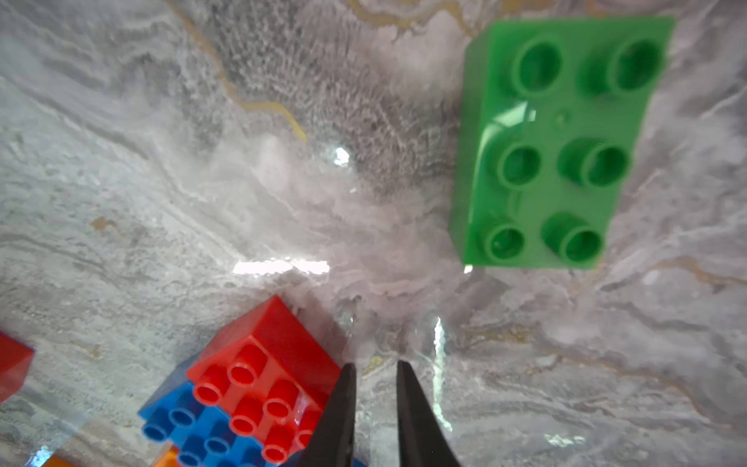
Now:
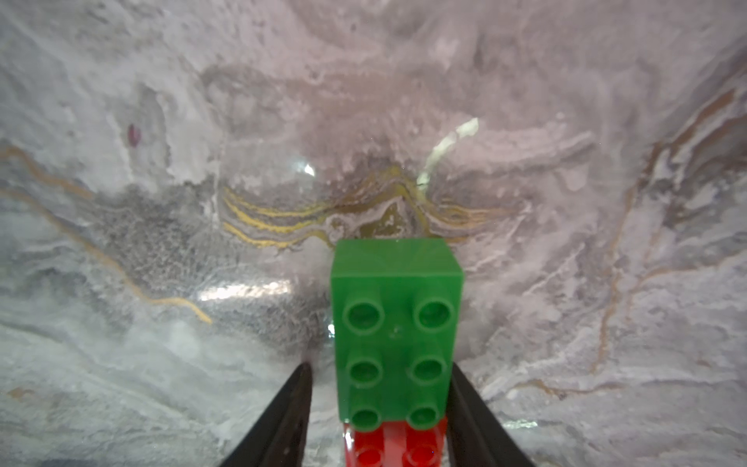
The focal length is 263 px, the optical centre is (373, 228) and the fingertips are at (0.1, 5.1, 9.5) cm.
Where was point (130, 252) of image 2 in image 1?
[230, 32]
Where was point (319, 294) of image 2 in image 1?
[436, 103]
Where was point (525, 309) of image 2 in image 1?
[698, 141]
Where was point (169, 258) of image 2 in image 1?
[271, 42]
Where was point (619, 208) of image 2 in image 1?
out of view
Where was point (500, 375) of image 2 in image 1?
[640, 247]
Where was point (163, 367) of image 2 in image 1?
[246, 202]
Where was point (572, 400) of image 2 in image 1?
[730, 295]
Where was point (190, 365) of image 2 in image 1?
[275, 201]
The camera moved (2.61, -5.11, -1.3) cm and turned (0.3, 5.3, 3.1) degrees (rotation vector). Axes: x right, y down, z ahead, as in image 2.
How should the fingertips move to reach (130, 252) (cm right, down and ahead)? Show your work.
In image 1: (230, 32)
Lens distortion: small
Corrected for the turn = (230, 32) rotated by (-0.3, -5.3, -3.1) degrees = (186, 32)
Parallax in y = 32 - 252 = -220 px
Pixels from centre = 32 - 228 = -196 px
Depth = (focal length * move down - pixels from centre * move ahead) / parallax = (263 * (-5.11) - (-196) * (-1.3)) / (-220) = (-1343.93 - 254.8) / (-220) = -1598.73 / (-220) = 7.3 cm
Right of the camera = (x - centre x) * depth / focal length = (130 - 373) * 7.3 / 263 = -6.7 cm
Down from the camera = (y - centre y) * depth / focal length = (252 - 228) * 7.3 / 263 = 0.7 cm
Offset = (right, down, depth) - fingertips = (-6.7, 0.7, 7.3) - (0.1, 5.1, 9.5) = (-6.8, -4.4, -2.2) cm
Between the fingers? no
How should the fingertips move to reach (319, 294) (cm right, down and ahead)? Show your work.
In image 1: (436, 103)
Lens distortion: small
Corrected for the turn = (436, 103) rotated by (-0.3, -5.3, -3.1) degrees = (404, 104)
Parallax in y = 104 - 294 = -190 px
Pixels from centre = 104 - 228 = -124 px
Depth = (focal length * move down - pixels from centre * move ahead) / parallax = (263 * (-5.11) - (-124) * (-1.3)) / (-190) = (-1343.93 - 161.2) / (-190) = -1505.13 / (-190) = 7.9 cm
Right of the camera ~ -1.6 cm
Down from the camera ~ 1.8 cm
Offset = (right, down, depth) - fingertips = (-1.6, 1.8, 7.9) - (0.1, 5.1, 9.5) = (-1.7, -3.3, -1.6) cm
Between the fingers? no
